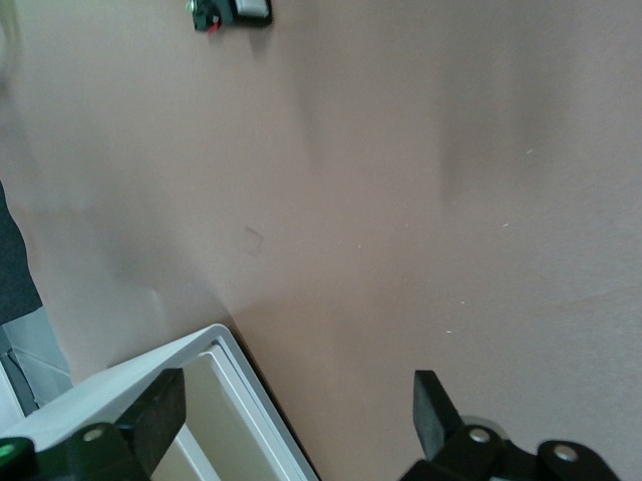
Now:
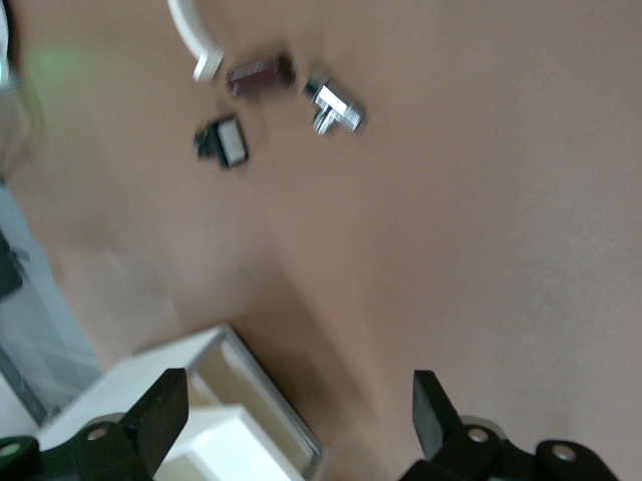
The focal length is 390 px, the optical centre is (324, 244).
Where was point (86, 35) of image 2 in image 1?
out of view
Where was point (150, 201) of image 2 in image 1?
[134, 132]
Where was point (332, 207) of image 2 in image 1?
[411, 90]
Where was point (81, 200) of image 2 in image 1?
[57, 146]
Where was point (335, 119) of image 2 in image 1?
out of view
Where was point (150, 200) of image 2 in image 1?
[134, 131]
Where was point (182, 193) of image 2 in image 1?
[173, 111]
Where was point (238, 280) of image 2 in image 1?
[244, 250]
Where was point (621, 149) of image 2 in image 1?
out of view
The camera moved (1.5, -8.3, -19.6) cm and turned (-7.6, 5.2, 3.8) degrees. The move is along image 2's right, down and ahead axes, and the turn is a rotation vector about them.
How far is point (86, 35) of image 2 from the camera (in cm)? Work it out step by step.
In image 1: out of view, so can't triangulate
Depth ≈ 44.7 cm
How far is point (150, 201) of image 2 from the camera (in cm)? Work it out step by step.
In image 1: (134, 132)
Lens distortion: small
Corrected for the turn = (134, 132) rotated by (7.6, -5.2, -3.8) degrees = (68, 81)
Shift in y = 81 − 201 = -120 px
Pixels from centre = 81 − 244 = -163 px
Depth = (focal length × move down − pixels from centre × move ahead) ÷ shift = (390 × (-8.3) − (-163) × (-19.6)) ÷ (-120) = (-3237 − 3194.8) ÷ (-120) = -6431.8 ÷ (-120) = 53.6 cm
